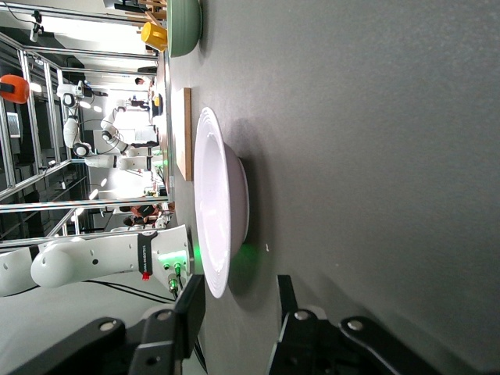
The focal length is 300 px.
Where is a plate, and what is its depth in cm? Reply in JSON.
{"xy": [215, 211], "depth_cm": 41.1}
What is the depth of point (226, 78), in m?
0.388
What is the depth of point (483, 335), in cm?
9.4
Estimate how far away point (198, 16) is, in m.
0.535
